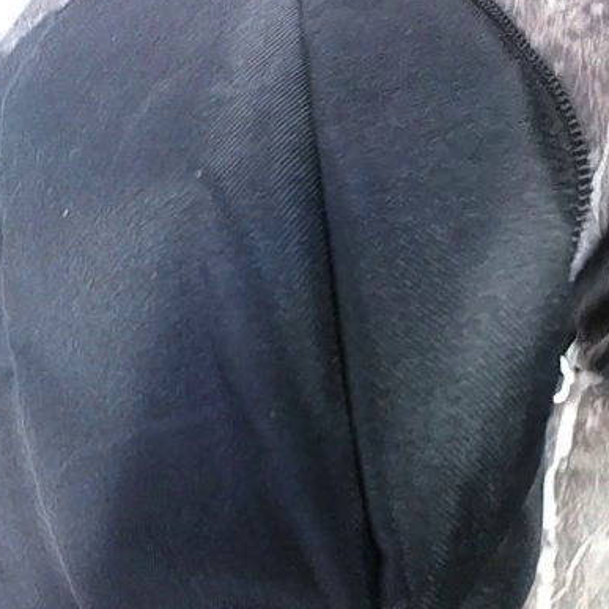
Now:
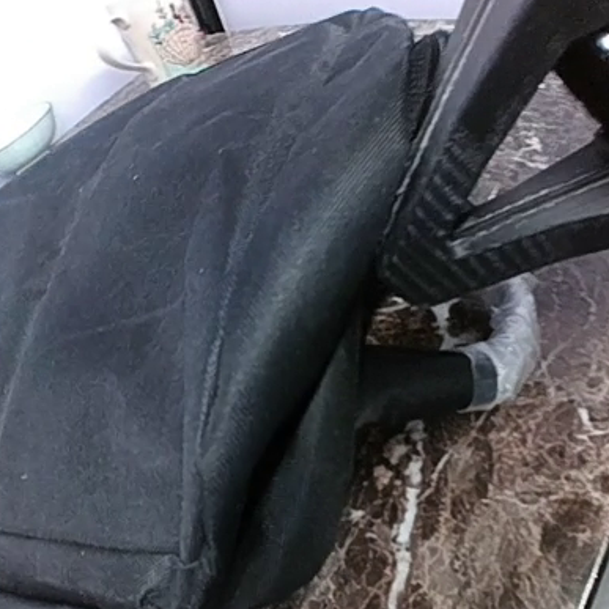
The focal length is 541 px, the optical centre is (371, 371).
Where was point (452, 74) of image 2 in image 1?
moved
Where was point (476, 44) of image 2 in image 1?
moved
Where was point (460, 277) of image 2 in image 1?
moved
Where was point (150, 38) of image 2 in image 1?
out of view
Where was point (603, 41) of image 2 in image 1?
moved
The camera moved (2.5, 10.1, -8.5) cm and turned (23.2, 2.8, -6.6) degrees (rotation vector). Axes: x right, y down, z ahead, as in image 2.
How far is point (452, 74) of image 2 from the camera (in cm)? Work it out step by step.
Same point in image 1: it moved, so can't triangulate
Depth ≈ 8.8 cm
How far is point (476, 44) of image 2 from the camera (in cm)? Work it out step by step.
Same point in image 1: it moved, so can't triangulate
Depth ≈ 8.1 cm
